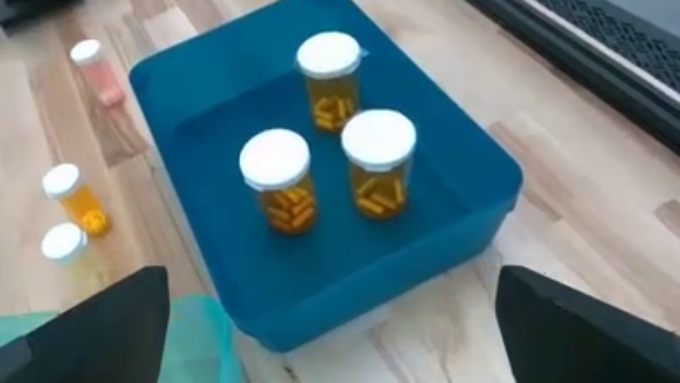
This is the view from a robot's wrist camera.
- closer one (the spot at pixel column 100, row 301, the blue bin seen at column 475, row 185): The spot at pixel column 100, row 301
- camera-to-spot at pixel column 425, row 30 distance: 529 mm
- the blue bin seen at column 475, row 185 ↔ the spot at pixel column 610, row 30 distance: 596 mm
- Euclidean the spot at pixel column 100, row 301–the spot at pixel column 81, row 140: 460 mm
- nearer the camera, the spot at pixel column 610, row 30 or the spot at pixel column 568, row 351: The spot at pixel column 568, row 351
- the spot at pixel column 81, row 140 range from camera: 494 mm
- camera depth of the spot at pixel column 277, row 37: 477 mm
